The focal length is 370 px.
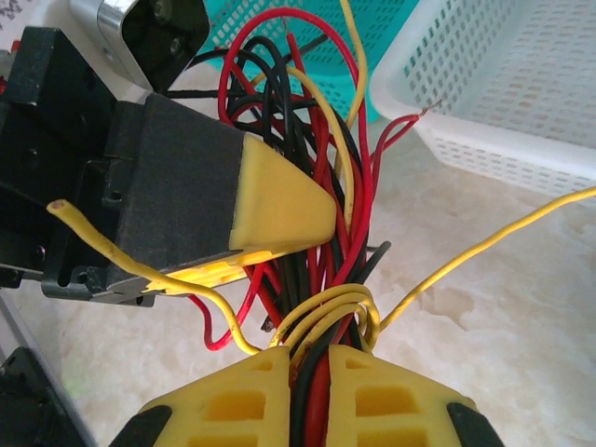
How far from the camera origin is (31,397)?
0.368 meters

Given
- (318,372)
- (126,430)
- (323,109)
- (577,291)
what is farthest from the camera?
(577,291)

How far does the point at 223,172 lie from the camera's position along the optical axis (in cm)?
10.5

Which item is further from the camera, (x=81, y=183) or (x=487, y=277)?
(x=487, y=277)

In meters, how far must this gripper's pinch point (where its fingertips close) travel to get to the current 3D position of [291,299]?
0.026

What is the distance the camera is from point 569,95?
0.308 m

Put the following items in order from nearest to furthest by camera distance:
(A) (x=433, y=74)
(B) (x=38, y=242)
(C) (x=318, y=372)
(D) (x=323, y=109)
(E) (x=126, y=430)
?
(E) (x=126, y=430), (C) (x=318, y=372), (B) (x=38, y=242), (D) (x=323, y=109), (A) (x=433, y=74)

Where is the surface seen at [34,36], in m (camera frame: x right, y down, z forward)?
(-0.068, -0.049, 0.093)

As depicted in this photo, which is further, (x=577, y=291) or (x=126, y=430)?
(x=577, y=291)

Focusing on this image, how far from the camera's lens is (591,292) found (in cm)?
24.7

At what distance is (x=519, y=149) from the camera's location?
202mm

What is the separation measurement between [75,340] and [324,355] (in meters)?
0.422

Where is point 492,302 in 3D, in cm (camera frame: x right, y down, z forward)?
(14.3, 5.5, 26.8)

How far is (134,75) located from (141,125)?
1.85 inches

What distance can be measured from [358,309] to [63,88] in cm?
10.3

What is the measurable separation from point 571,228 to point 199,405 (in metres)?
0.303

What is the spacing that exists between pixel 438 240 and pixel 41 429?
410mm

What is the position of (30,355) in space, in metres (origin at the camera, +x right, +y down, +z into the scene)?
(-0.307, 0.146, 0.415)

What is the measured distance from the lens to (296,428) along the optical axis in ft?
0.225

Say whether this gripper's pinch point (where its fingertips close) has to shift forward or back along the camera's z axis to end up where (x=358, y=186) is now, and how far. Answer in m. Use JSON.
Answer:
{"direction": "forward", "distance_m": 0.032}

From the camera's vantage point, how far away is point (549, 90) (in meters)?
0.317

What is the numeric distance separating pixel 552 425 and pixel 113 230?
27.1cm

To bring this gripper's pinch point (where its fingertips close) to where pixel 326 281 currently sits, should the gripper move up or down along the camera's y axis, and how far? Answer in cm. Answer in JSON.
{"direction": "up", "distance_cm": 1.8}

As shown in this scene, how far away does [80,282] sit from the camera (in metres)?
0.104

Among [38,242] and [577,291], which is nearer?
[38,242]

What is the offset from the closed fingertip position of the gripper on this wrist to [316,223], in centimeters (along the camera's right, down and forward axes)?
(0.5, -3.6, 2.5)

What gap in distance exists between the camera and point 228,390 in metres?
0.070
